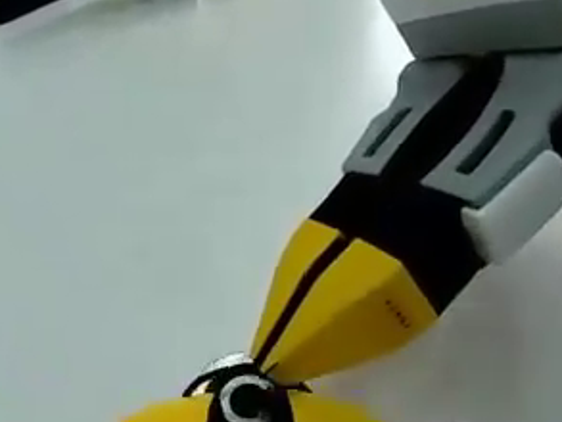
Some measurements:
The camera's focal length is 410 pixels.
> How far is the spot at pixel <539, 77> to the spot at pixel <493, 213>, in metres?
0.050
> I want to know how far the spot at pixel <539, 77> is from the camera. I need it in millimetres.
99
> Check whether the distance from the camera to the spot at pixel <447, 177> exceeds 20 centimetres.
no
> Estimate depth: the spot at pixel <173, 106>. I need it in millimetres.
320
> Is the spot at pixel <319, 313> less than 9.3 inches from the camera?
yes
